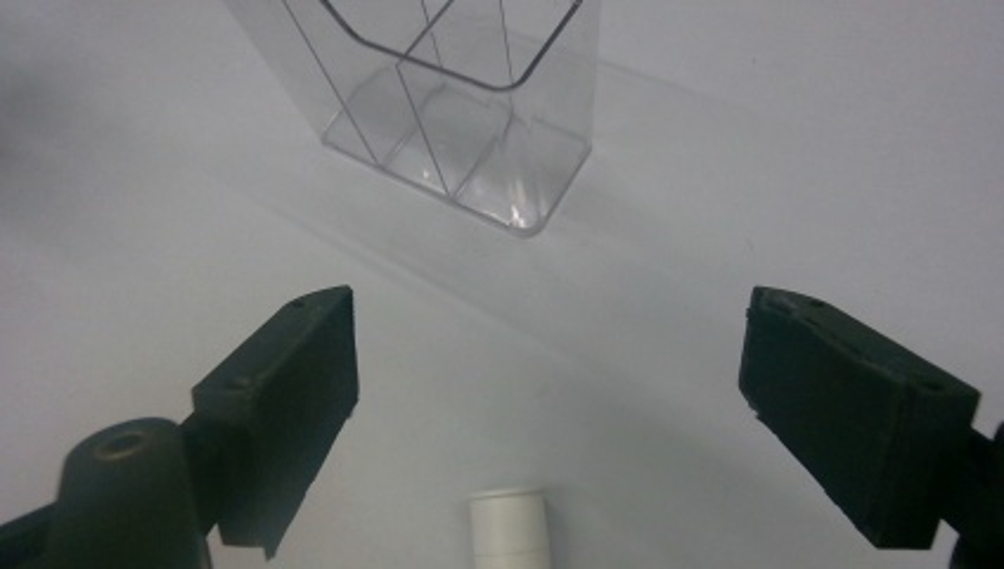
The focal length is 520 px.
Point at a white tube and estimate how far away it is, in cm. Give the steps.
Pixel: (510, 529)
Opposite edges: (472, 528), (545, 528)
Size in the image = 545 - 472 = 73 px
Actual size ~ 2.3 cm
Distance = focal length * actual size / size in the image = 520 * 2.3 / 73 = 16.4 cm
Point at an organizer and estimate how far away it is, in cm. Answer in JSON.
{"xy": [458, 100], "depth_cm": 15.4}
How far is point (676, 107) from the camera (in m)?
0.24
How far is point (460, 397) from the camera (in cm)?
19.6
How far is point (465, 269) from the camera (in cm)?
21.9
